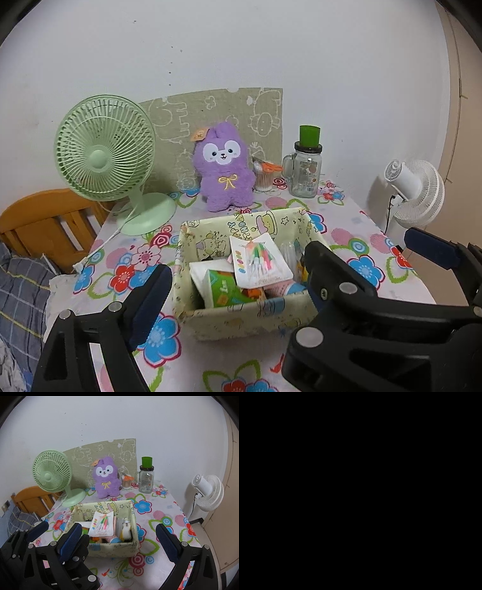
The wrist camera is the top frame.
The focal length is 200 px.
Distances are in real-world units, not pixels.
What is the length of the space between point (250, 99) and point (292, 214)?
0.355m

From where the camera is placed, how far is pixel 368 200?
0.771m

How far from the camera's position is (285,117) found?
53.8 centimetres

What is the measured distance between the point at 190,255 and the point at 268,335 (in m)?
0.165

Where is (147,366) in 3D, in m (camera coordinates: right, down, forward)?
(-0.132, 0.232, 0.170)

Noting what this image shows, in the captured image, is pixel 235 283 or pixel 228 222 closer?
pixel 235 283

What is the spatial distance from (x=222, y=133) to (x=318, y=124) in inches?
12.06

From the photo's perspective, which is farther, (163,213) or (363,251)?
(163,213)

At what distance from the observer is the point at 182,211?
1.623 ft

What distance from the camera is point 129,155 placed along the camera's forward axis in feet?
0.995

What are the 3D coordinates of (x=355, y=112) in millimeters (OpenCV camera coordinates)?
(400, -303, 554)

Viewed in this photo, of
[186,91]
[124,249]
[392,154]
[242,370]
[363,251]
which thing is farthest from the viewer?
[392,154]

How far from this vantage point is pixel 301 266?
24.4cm

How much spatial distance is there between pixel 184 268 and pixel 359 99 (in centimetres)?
71.5

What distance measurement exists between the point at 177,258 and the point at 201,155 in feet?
0.993

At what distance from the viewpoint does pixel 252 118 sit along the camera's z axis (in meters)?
0.525

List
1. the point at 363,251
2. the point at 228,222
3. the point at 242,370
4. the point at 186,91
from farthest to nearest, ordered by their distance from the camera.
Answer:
the point at 186,91
the point at 363,251
the point at 228,222
the point at 242,370

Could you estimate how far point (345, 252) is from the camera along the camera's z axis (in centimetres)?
34.1

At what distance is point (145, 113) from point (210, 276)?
11.49 inches

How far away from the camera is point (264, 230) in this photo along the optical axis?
12.28 inches

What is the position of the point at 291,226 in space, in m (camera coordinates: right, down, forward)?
(0.084, 0.051, 0.318)

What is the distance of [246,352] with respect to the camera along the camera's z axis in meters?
0.199
